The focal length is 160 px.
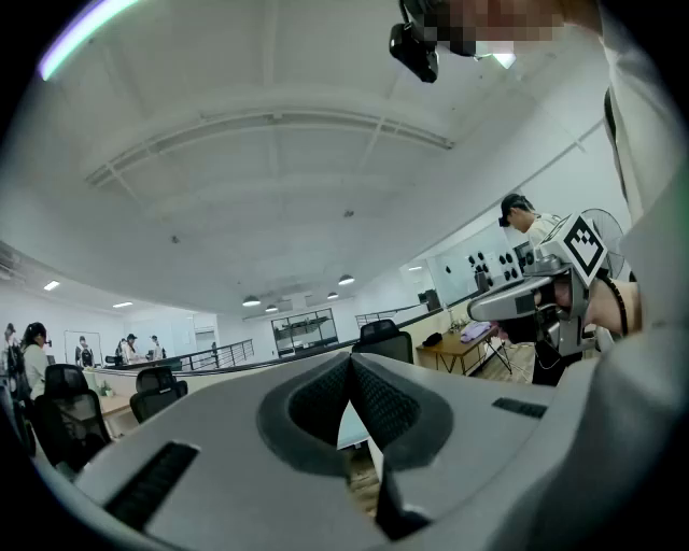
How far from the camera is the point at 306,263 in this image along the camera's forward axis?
221.34 inches

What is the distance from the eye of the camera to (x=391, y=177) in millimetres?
3029

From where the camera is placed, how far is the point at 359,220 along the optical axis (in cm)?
418.8

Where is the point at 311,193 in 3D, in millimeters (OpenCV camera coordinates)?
(-717, -1605, 2990)

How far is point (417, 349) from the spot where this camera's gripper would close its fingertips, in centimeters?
186.7

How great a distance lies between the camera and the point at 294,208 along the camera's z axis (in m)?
3.254

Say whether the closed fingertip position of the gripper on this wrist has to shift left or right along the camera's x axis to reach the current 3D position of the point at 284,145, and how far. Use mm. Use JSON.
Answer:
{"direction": "left", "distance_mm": 941}

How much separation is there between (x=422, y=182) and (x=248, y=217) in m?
3.870

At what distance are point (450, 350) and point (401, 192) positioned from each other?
3.461 m

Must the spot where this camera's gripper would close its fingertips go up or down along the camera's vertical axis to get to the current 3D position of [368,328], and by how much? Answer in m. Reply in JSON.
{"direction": "down", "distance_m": 0.439}

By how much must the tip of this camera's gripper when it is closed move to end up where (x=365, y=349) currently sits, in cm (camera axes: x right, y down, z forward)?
(14.5, 60.3, 122.9)

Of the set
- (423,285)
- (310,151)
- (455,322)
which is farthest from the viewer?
(423,285)

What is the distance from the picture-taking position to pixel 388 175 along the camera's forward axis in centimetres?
298.7

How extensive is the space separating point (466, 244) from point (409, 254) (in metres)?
1.813

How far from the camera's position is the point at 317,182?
9.167ft

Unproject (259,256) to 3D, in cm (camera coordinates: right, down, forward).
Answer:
(-262.6, -52.0, 450.7)

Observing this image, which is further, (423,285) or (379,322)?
(423,285)

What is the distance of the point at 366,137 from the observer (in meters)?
2.120

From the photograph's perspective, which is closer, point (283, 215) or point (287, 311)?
point (283, 215)

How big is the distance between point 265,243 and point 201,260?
1.968 metres

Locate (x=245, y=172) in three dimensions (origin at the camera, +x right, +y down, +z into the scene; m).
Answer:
(-1.643, -1.638, 2.125)

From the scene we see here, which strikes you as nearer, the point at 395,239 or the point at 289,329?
the point at 395,239

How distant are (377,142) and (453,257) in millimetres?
4293

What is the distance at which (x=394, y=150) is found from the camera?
2410 mm

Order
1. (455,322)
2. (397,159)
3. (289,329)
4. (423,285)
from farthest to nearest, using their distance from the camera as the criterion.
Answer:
(289,329)
(423,285)
(397,159)
(455,322)

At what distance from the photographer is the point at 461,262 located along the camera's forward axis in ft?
15.041

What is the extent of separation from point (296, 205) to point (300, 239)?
1.325 m
